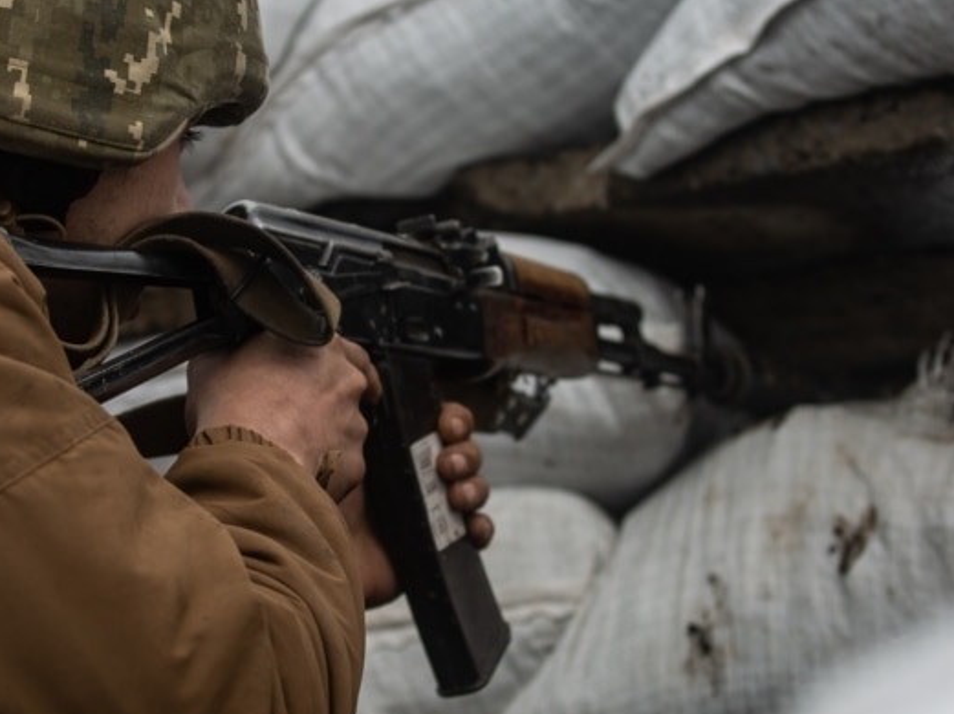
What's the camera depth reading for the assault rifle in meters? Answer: 1.44
